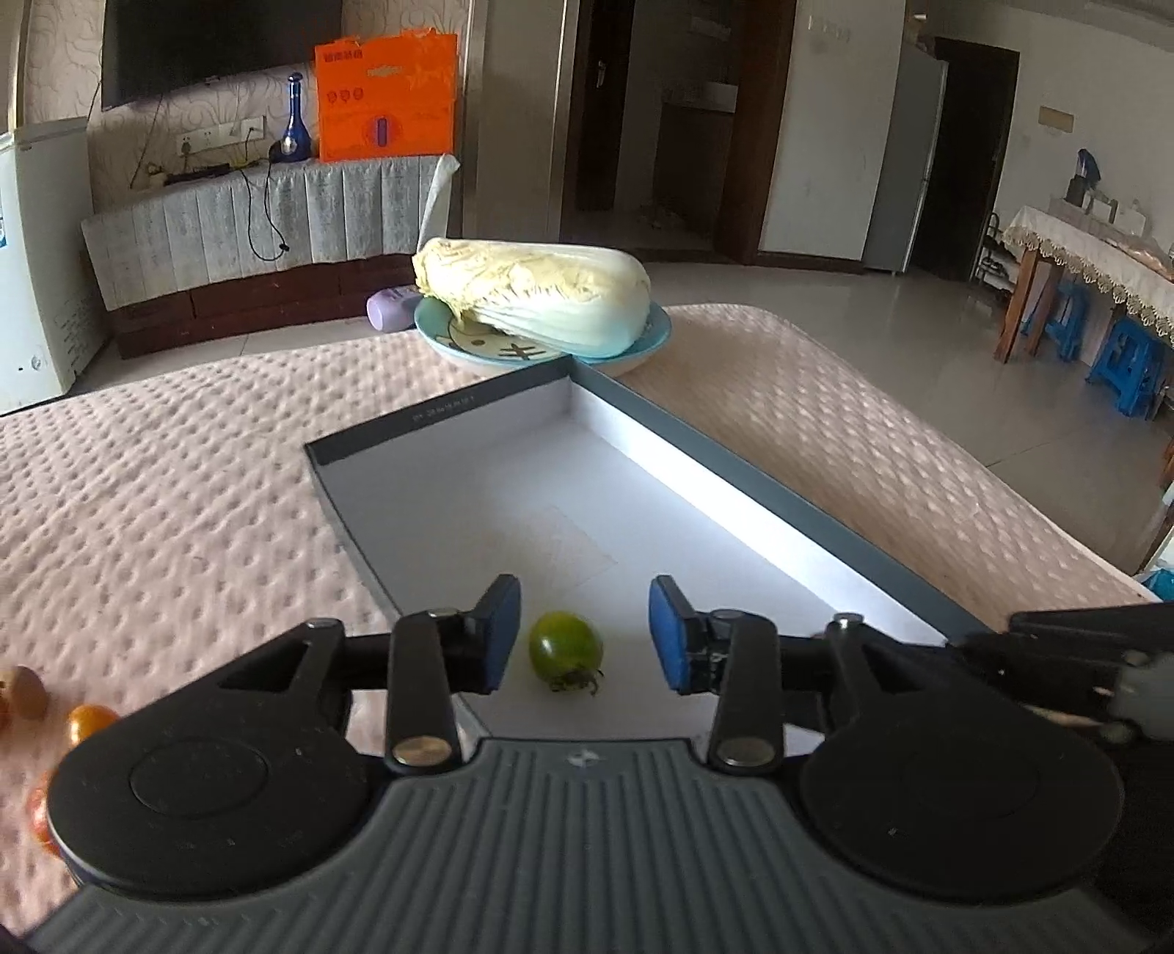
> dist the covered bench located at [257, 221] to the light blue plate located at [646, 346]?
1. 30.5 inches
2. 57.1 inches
2
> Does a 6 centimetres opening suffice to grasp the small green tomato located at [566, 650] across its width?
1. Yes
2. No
1
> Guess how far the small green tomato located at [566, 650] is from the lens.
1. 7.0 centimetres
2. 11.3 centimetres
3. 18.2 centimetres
3
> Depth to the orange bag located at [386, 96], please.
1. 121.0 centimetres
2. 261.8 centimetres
1
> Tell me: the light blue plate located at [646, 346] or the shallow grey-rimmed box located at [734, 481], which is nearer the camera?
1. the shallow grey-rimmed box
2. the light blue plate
1
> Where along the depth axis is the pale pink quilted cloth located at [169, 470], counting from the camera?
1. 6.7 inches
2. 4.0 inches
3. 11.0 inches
3
